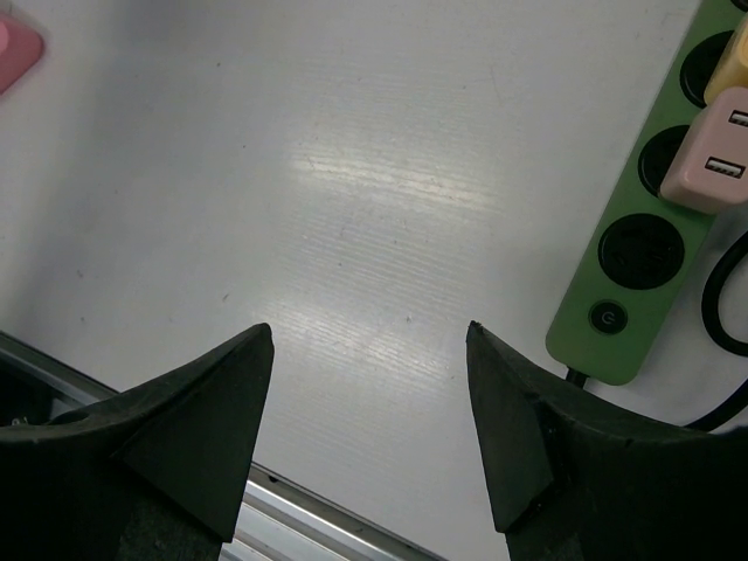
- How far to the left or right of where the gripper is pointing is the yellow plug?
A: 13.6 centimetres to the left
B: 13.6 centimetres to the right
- B
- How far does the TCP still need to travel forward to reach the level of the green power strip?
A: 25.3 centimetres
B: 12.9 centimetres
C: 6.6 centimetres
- C
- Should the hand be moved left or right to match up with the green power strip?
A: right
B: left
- A
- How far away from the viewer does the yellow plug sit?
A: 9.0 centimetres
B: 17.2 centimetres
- B
